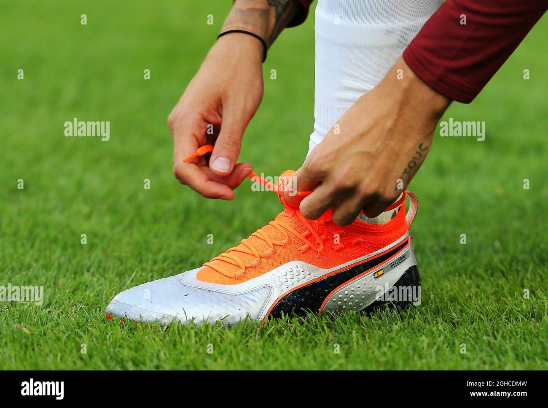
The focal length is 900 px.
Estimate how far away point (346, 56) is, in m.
0.752
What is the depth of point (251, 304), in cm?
77.1
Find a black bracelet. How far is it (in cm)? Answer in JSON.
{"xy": [250, 34], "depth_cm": 83.5}
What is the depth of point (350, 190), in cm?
69.2
